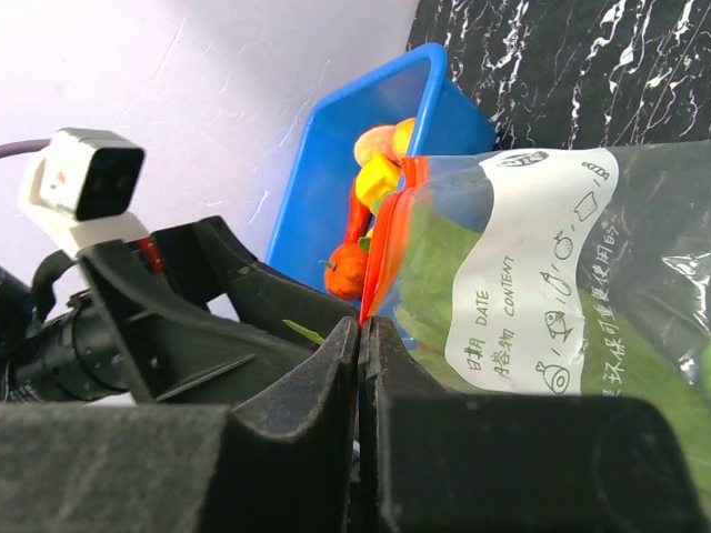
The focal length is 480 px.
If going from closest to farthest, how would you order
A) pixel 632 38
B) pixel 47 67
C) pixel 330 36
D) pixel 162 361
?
pixel 162 361, pixel 632 38, pixel 47 67, pixel 330 36

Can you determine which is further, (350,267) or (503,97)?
(350,267)

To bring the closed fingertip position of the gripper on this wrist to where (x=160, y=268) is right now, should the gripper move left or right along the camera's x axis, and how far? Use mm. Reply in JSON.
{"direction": "left", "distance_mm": 105}

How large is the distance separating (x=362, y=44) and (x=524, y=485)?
85.4 centimetres

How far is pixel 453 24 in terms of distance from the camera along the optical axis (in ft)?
2.287

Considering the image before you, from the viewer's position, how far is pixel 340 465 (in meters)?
0.098

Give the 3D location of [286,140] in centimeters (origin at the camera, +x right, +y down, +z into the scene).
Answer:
(-10.5, -19.3, 75.0)

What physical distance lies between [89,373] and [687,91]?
468mm

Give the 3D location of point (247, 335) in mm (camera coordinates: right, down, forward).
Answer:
(-48, 31, 221)

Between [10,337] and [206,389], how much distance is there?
0.121 m

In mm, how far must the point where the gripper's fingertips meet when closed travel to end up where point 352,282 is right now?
497

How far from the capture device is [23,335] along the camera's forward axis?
0.269 meters

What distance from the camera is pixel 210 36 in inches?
26.85

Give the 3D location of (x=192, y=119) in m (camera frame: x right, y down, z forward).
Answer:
(-0.224, -0.204, 0.683)

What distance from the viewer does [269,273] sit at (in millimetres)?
303

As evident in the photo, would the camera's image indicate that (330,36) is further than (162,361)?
Yes

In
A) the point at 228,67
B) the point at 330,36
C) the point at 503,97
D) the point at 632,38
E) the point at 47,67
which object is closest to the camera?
the point at 632,38

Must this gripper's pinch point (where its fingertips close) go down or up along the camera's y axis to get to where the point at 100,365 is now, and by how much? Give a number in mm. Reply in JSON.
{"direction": "down", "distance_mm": 34}

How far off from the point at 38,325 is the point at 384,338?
0.235 meters

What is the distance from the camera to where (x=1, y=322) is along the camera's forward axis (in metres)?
0.258

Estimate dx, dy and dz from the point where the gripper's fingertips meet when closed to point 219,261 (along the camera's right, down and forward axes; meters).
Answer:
(-0.087, -0.022, 0.159)

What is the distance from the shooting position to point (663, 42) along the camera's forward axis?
40.1 centimetres

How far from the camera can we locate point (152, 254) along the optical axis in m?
0.263

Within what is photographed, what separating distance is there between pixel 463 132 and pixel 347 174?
10.18 inches

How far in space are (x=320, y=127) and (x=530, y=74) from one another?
0.999 feet

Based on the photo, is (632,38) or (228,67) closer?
(632,38)

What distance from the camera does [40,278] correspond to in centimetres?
27.5
